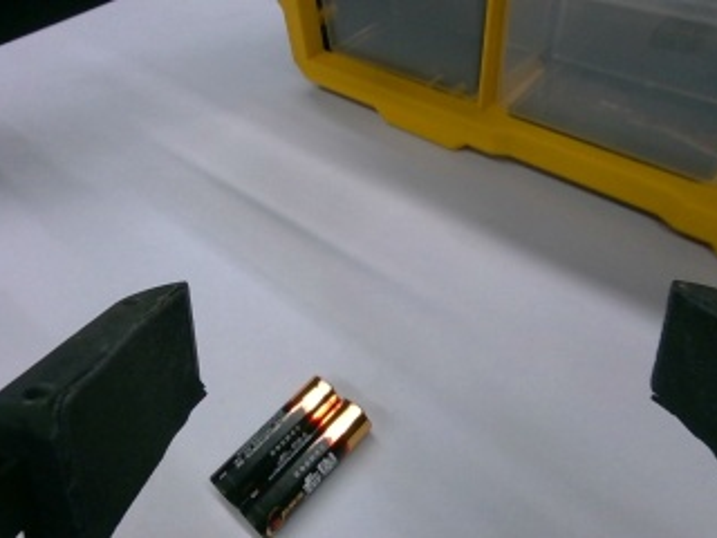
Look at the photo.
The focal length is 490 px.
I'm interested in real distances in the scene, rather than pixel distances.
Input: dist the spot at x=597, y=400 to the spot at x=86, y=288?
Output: Roughly 226mm
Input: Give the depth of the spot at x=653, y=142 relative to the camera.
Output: Roughly 205mm
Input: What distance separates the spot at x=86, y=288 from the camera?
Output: Roughly 235mm
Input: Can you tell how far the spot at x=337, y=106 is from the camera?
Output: Roughly 315mm
